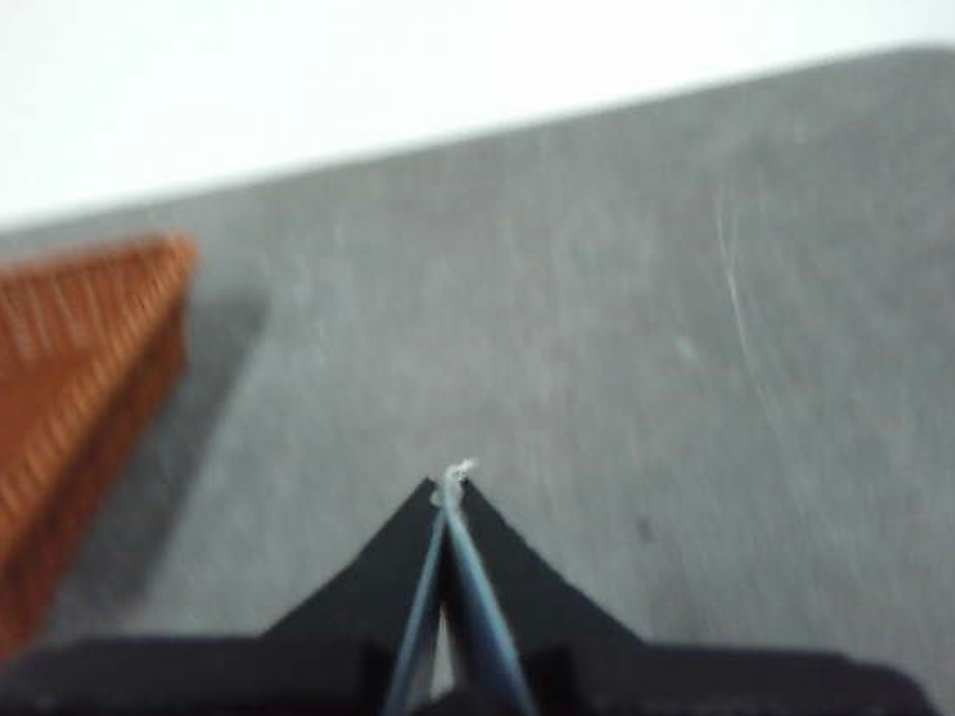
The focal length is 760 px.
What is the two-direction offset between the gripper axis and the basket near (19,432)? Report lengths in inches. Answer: Go 9.6 inches to the left and 5.1 inches down.
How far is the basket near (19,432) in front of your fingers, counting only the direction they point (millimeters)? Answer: About 270 millimeters.
